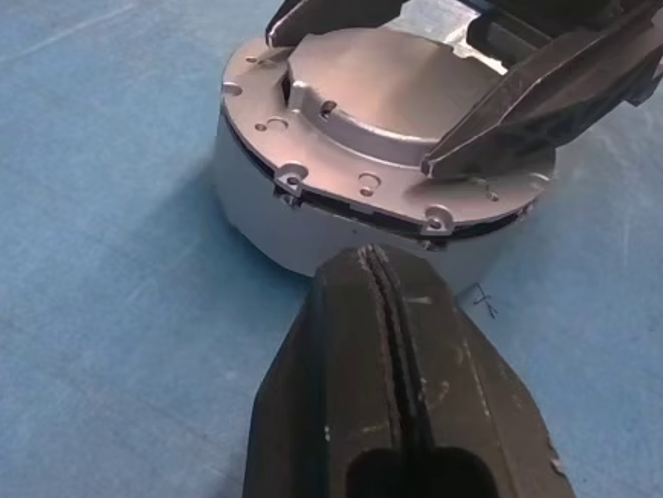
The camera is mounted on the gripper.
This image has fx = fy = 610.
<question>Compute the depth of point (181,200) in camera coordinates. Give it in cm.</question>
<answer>The camera is 17.9cm from point (181,200).</answer>
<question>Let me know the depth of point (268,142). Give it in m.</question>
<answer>Estimated at 0.144m.</answer>
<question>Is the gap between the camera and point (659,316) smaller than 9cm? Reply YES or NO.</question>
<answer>NO</answer>
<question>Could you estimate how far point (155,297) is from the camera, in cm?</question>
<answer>15.5cm, roughly.</answer>
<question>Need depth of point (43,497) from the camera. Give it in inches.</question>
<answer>I'd say 4.7in.</answer>
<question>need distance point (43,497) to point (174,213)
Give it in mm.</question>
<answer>Straight line: 83mm.</answer>
